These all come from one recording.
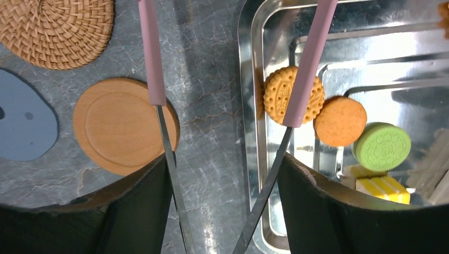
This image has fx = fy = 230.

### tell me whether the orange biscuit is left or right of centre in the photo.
right

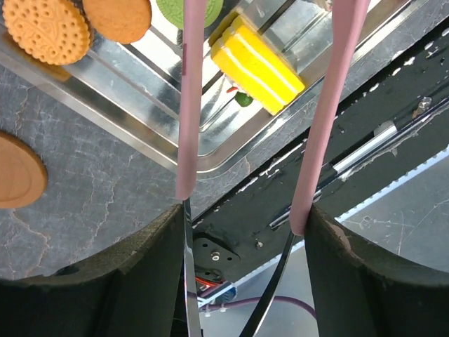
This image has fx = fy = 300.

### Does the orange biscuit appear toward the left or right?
left

